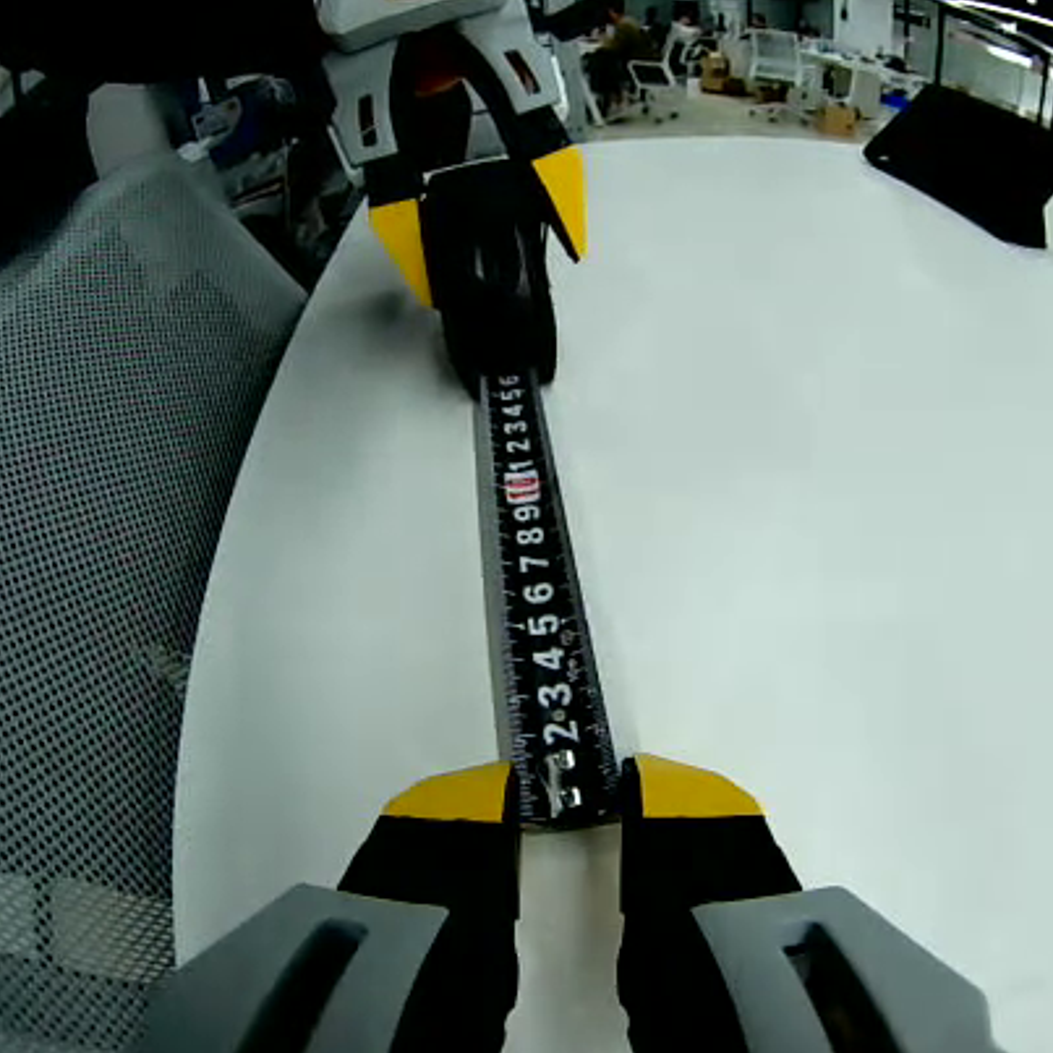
- required jaw opening for the tape measure: 0.025 meters
